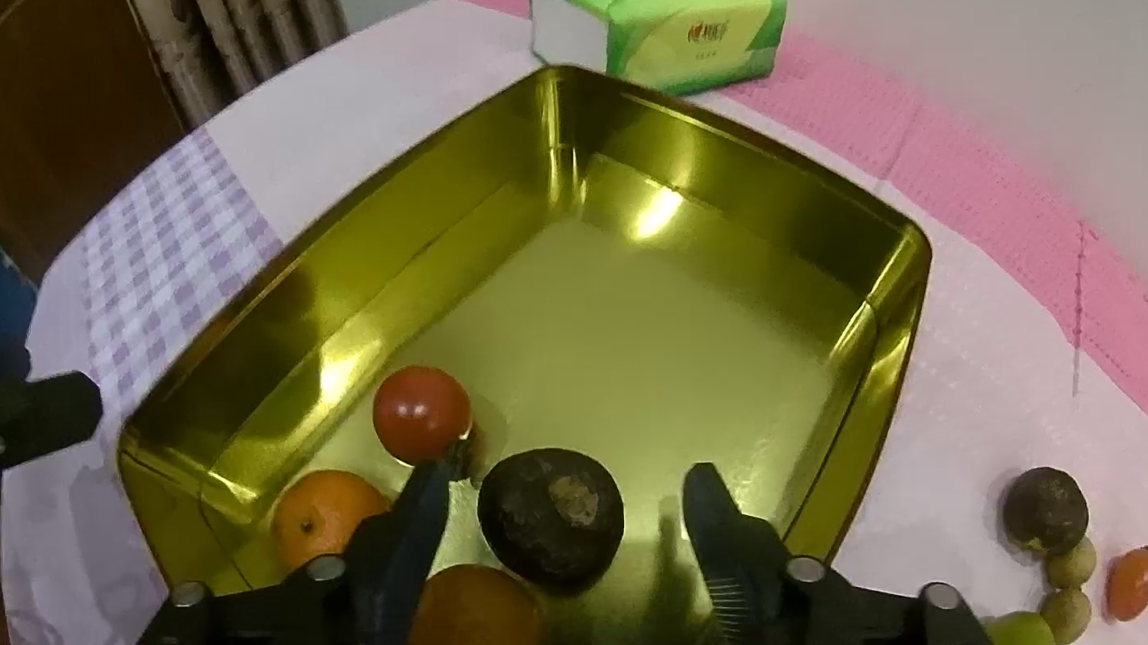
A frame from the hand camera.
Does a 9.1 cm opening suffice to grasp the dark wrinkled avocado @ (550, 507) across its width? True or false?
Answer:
true
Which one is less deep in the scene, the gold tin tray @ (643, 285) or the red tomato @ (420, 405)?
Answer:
the red tomato
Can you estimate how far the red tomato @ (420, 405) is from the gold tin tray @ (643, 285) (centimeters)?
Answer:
9.5 cm
